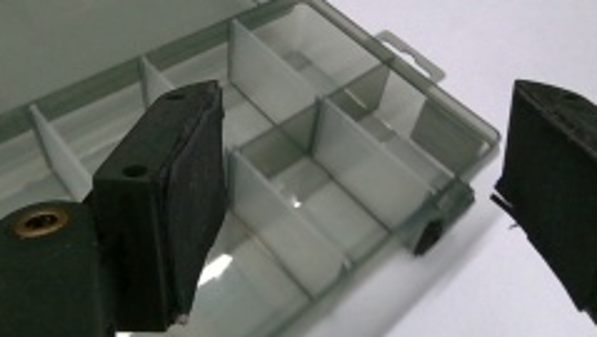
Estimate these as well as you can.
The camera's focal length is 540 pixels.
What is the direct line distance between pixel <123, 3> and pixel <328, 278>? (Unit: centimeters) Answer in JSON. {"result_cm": 20.3}
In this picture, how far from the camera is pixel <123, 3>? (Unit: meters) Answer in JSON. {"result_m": 0.307}
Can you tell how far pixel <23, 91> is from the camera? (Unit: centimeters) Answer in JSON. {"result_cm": 25.8}
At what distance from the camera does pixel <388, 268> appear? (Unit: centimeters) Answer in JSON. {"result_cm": 23.5}
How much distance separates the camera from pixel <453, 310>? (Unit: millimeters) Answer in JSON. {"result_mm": 226}
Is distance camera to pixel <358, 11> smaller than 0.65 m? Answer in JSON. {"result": true}
